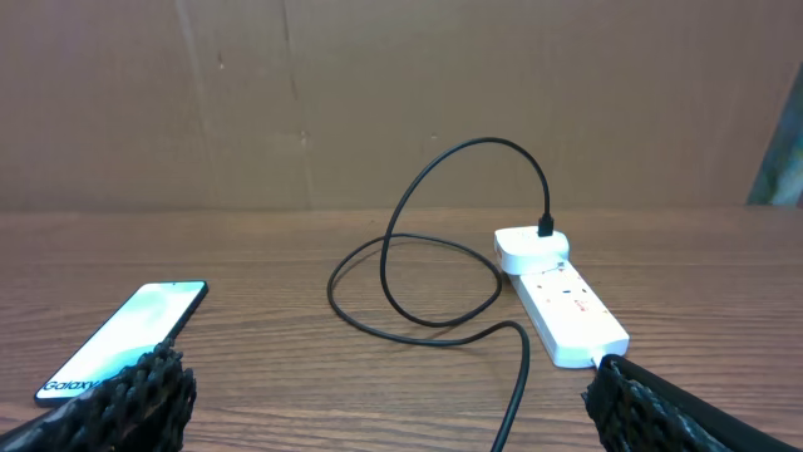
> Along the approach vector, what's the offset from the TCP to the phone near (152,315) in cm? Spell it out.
Twenty-five centimetres.
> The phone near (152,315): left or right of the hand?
Left.
